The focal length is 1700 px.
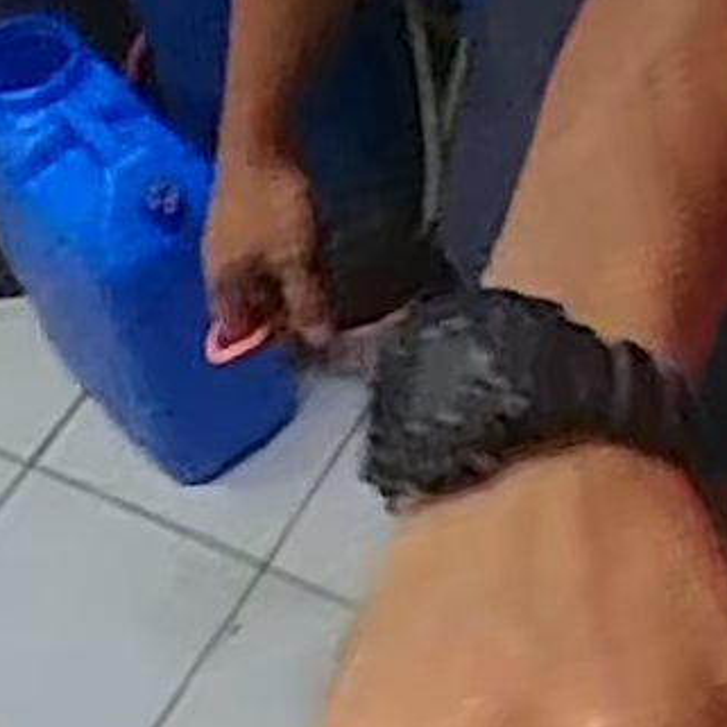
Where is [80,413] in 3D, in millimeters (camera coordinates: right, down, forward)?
(-319, 55, 1975)

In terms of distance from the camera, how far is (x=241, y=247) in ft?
3.478

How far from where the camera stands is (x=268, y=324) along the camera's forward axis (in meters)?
1.092

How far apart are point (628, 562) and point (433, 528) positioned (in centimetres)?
3.9

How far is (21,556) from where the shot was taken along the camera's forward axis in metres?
1.968

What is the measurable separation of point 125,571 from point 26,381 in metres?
0.252

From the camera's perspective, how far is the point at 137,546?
2.041m

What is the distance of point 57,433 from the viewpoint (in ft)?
6.490

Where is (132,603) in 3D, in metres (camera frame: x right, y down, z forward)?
(-0.269, 0.281, 2.054)

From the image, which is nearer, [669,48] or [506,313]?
[506,313]

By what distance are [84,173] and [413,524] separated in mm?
1365

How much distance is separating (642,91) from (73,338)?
4.634 ft

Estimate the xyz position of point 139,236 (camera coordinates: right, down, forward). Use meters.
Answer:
(-0.212, -0.121, 1.634)

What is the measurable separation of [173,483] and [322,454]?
0.529 ft

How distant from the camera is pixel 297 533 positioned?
1861mm

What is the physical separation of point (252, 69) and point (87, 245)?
0.664 meters

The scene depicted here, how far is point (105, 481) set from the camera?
1890 millimetres

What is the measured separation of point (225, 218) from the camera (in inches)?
41.32

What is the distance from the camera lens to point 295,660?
1.820 metres
